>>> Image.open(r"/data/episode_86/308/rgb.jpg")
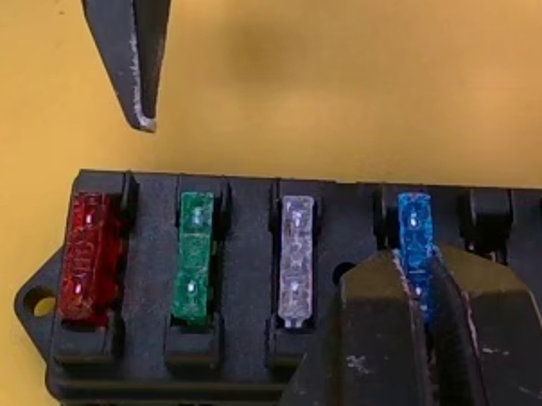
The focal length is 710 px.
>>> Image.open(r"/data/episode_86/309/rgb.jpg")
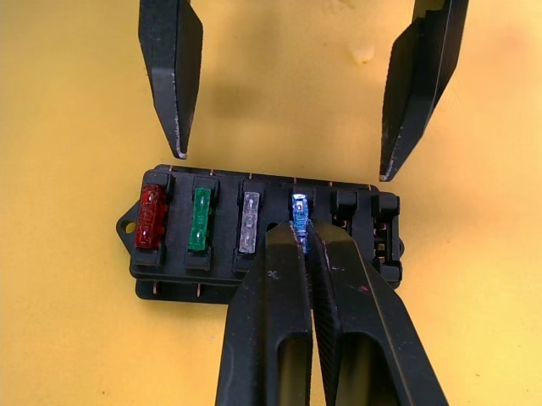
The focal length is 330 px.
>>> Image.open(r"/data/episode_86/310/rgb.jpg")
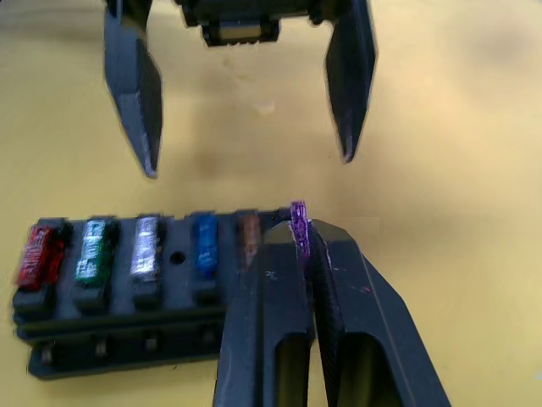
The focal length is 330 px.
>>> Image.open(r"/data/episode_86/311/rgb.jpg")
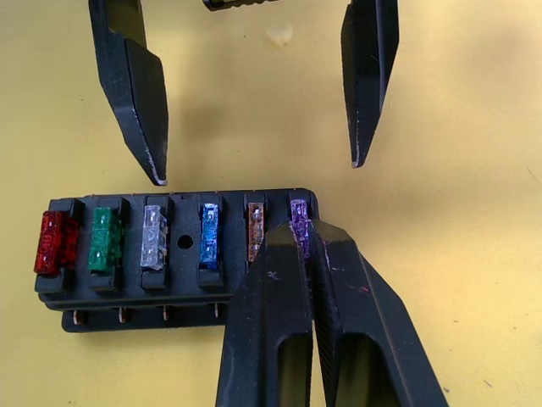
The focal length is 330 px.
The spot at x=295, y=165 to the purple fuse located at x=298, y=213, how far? about 3.3cm
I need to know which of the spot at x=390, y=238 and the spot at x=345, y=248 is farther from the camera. the spot at x=390, y=238
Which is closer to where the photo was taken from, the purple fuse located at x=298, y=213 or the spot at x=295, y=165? the purple fuse located at x=298, y=213
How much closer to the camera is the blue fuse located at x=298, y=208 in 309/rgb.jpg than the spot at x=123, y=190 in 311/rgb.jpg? 2.1cm
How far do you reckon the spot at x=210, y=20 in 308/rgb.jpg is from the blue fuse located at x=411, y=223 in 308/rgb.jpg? about 8.0cm
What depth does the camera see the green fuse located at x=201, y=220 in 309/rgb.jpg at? about 11.4cm
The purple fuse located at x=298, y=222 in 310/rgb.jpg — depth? about 10.0cm
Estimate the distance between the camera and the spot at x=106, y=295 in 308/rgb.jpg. about 12.1cm
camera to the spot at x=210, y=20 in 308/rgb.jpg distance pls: about 16.9cm
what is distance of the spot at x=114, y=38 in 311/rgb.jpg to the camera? about 10.5cm
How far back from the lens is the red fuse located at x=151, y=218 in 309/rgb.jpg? about 11.1cm
